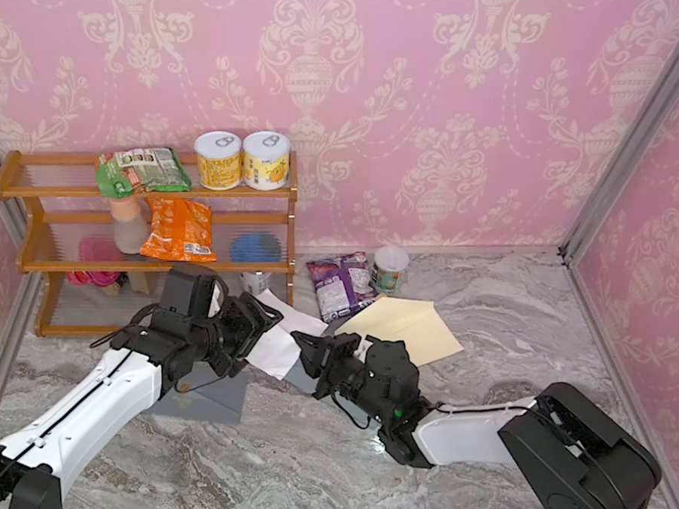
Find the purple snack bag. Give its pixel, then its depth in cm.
(344, 284), 111.6 cm
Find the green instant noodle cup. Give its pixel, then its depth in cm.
(390, 262), 111.6 cm
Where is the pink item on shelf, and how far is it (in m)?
(92, 248), 1.049 m
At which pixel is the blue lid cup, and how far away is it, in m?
(252, 248), 1.080 m
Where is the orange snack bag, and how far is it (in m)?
(180, 230), 1.004 m
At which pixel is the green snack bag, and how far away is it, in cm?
(125, 173), 88.5 cm
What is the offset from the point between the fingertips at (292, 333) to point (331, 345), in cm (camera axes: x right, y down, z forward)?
5.2, 1.1, -9.1
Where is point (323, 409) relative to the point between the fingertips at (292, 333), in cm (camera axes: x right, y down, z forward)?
5.8, 13.8, 9.3
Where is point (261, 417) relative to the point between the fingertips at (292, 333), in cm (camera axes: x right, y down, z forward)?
-5.1, 14.9, 8.5
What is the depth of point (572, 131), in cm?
103.3
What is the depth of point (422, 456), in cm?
70.9
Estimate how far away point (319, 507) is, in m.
0.88
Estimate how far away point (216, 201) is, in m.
1.17
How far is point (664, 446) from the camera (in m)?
0.99
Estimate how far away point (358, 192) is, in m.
1.14
